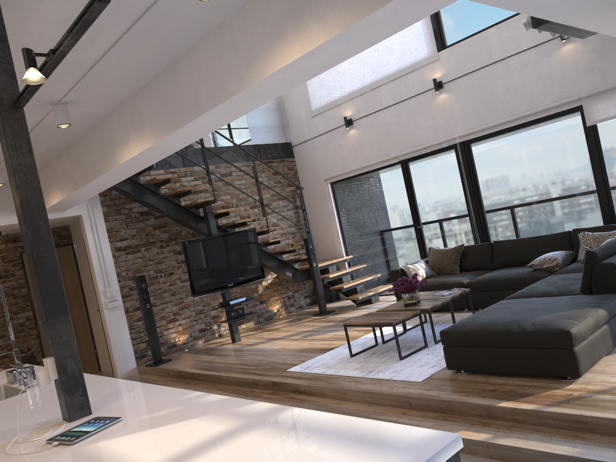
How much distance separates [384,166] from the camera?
27.3 ft

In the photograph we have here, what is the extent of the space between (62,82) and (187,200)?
4.51m

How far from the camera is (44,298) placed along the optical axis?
234 cm

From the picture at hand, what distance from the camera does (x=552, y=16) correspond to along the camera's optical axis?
2.52 m

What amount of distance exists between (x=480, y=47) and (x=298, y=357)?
4.50 metres

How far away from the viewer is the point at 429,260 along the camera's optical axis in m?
7.19

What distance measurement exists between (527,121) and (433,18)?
1.97 metres

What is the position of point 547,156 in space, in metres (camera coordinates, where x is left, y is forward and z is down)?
(-2.92, 6.51, -1.01)

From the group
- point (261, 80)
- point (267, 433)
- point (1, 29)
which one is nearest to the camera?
point (267, 433)

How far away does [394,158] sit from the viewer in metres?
8.07

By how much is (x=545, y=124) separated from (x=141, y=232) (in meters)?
5.52

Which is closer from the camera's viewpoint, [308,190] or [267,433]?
[267,433]

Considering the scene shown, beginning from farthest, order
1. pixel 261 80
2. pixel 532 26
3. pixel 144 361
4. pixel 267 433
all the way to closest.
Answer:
pixel 144 361, pixel 532 26, pixel 261 80, pixel 267 433

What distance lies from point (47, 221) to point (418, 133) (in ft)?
20.2

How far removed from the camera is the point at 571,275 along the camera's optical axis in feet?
16.4

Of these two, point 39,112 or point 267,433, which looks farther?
point 39,112

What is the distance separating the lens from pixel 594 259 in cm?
416

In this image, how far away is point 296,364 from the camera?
5.46 meters

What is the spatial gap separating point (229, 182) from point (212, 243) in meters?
0.93

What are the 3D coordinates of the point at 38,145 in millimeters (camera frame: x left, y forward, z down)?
(2597, 5134, -904)

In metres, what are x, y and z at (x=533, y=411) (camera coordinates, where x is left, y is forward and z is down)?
(-1.32, 3.13, 1.01)

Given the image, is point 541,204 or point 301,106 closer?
point 541,204

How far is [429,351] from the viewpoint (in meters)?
4.85
